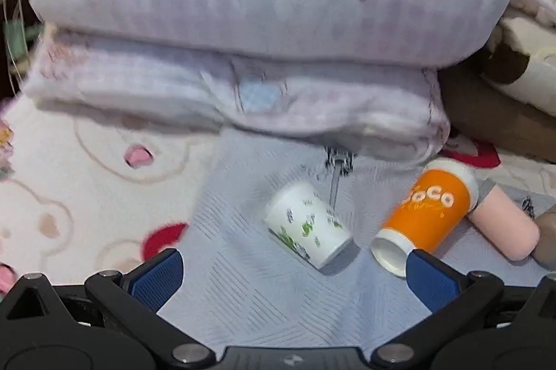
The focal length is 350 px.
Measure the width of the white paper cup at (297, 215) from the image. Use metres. 0.062 m.
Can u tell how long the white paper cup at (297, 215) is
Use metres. 0.087 m.
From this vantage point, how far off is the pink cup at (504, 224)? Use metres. 0.386 m.
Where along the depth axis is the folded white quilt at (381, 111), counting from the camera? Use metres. 0.434 m.
